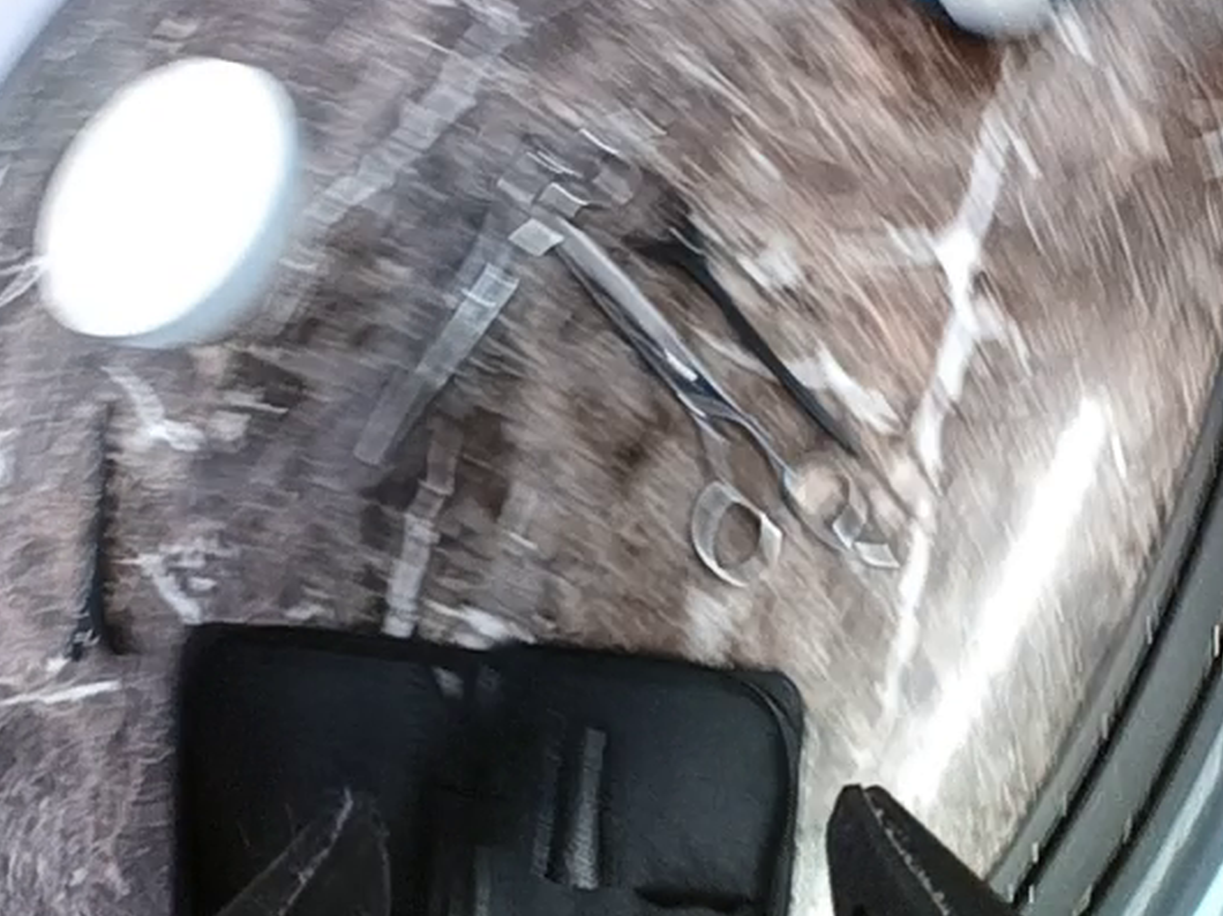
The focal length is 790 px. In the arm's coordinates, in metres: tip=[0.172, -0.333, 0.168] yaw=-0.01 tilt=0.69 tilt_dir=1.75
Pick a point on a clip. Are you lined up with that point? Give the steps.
Clip: pixel (762, 344)
Spot straight below the gripper: (681, 710)
Gap right in the image ~ 0.032 m
Gap up in the image ~ 0.120 m
Image right, in the arm's axes = (cos(yaw), sin(yaw)) = (cos(-0.01), sin(-0.01)) = (1.000, -0.010)
Image up, in the arm's axes = (-sin(yaw), cos(yaw)) = (0.010, 1.000)
Move = gap right * image right + gap up * image up = 0.032 * (1.000, -0.010) + 0.120 * (0.010, 1.000) = (0.033, 0.120) m
Goal = tip + move = (0.172, -0.333) + (0.033, 0.120) = (0.205, -0.213) m
Distance to move = sqrt(0.033**2 + 0.120**2) = 0.124 m
Lined up (within 0.02 m)? 0.124 >= 0.02, so no
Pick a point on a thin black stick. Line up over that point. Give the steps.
Thin black stick: pixel (98, 552)
Spot straight below the gripper: (681, 710)
Gap right in the image ~ -0.251 m
Gap up in the image ~ 0.049 m
Image right, in the arm's axes = (cos(yaw), sin(yaw)) = (cos(-0.01), sin(-0.01)) = (1.000, -0.010)
Image up, in the arm's axes = (-sin(yaw), cos(yaw)) = (0.010, 1.000)
Move = gap right * image right + gap up * image up = -0.251 * (1.000, -0.010) + 0.049 * (0.010, 1.000) = (-0.251, 0.052) m
Goal = tip + move = (0.172, -0.333) + (-0.251, 0.052) = (-0.079, -0.281) m
Distance to move = sqrt((-0.251)**2 + 0.052**2) = 0.256 m
Lined up before moving (within 0.02 m)? 0.256 >= 0.02, so no
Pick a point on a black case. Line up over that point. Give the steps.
Black case: pixel (483, 806)
Spot straight below the gripper: (681, 710)
Gap right in the image ~ -0.066 m
Gap up in the image ~ -0.035 m
Image right, in the arm's axes = (cos(yaw), sin(yaw)) = (cos(-0.01), sin(-0.01)) = (1.000, -0.010)
Image up, in the arm's axes = (-sin(yaw), cos(yaw)) = (0.010, 1.000)
Move = gap right * image right + gap up * image up = -0.066 * (1.000, -0.010) + (-0.035) * (0.010, 1.000) = (-0.066, -0.034) m
Goal = tip + move = (0.172, -0.333) + (-0.066, -0.034) = (0.106, -0.367) m
Distance to move = sqrt((-0.066)**2 + (-0.034)**2) = 0.074 m
Lined up before moving (within 0.02 m)? 0.074 >= 0.02, so no
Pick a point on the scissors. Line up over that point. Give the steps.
Scissors: pixel (681, 379)
Spot straight below the gripper: (681, 710)
Gap right in the image ~ 0.003 m
Gap up in the image ~ 0.111 m
Image right, in the arm's axes = (cos(yaw), sin(yaw)) = (cos(-0.01), sin(-0.01)) = (1.000, -0.010)
Image up, in the arm's axes = (-sin(yaw), cos(yaw)) = (0.010, 1.000)
Move = gap right * image right + gap up * image up = 0.003 * (1.000, -0.010) + 0.111 * (0.010, 1.000) = (0.004, 0.111) m
Goal = tip + move = (0.172, -0.333) + (0.004, 0.111) = (0.176, -0.222) m
Distance to move = sqrt(0.004**2 + 0.111**2) = 0.111 m
Lined up before moving (within 0.02 m)? 0.111 >= 0.02, so no
